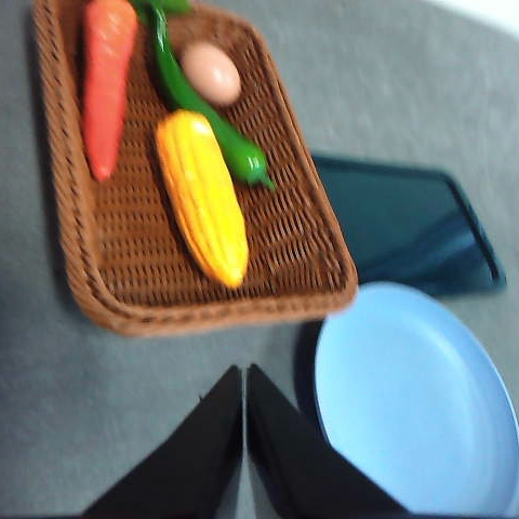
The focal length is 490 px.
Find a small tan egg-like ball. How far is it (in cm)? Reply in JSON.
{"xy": [211, 72], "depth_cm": 41.6}
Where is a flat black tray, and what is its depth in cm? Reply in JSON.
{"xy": [400, 223], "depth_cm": 50.9}
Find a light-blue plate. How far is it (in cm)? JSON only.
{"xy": [414, 394], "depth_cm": 40.5}
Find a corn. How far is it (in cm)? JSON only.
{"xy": [202, 196], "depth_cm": 33.1}
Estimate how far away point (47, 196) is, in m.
0.342
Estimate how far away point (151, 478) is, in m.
0.075
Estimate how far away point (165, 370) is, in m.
0.320
